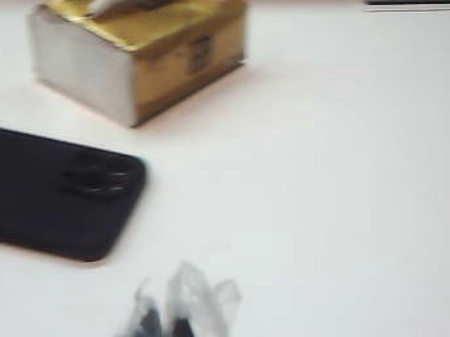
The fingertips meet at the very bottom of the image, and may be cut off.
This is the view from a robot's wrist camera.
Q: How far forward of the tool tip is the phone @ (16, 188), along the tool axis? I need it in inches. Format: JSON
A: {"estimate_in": 7.5}
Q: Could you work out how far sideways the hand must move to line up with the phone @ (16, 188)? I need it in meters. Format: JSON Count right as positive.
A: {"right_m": -0.103}
